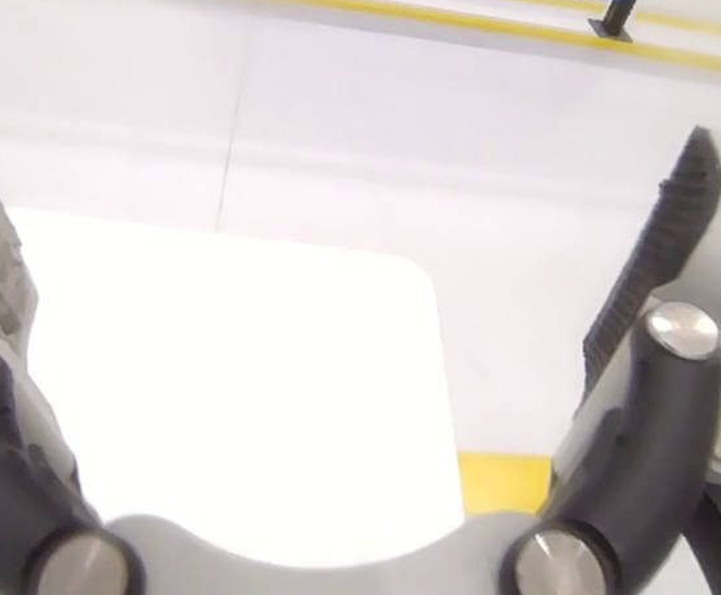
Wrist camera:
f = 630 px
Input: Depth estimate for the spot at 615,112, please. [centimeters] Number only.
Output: 182.4
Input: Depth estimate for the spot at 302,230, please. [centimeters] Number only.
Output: 132.6
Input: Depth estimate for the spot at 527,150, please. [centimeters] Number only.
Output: 163.3
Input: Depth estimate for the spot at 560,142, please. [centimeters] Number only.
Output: 168.1
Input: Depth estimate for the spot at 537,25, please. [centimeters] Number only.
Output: 204.6
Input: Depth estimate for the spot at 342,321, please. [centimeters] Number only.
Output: 45.8
